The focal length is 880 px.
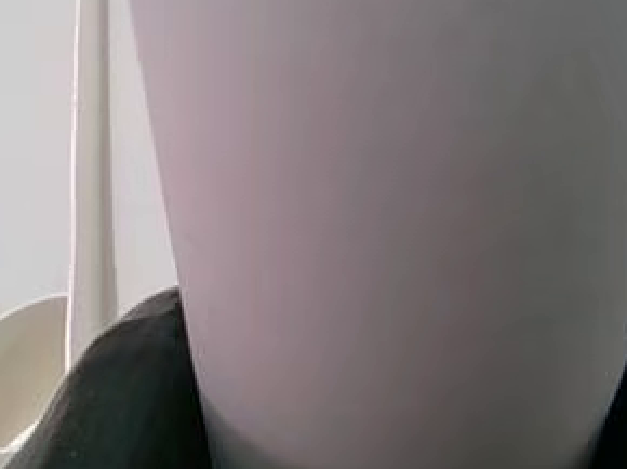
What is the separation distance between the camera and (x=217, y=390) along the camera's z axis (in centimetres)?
6.5

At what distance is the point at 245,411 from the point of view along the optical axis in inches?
2.47

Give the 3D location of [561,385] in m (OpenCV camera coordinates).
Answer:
(0.016, 0.010, 0.059)

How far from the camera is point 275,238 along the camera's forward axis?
5.4cm

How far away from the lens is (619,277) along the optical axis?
0.056 meters

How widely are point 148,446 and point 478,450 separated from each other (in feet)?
0.079

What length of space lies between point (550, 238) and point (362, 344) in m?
0.013

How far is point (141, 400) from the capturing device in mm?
68

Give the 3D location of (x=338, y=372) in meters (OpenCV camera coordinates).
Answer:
(0.002, 0.009, 0.056)

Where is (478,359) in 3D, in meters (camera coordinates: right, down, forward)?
(0.010, 0.008, 0.055)

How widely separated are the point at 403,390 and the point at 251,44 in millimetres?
24

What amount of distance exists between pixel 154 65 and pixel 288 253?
1.5cm

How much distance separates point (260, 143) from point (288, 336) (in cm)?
1.3

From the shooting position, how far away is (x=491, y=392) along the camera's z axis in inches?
2.23

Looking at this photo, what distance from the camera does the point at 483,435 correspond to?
5.9 centimetres

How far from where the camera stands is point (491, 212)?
0.167 feet

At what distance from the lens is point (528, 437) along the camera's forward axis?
0.060 metres

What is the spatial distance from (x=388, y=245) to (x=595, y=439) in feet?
0.095
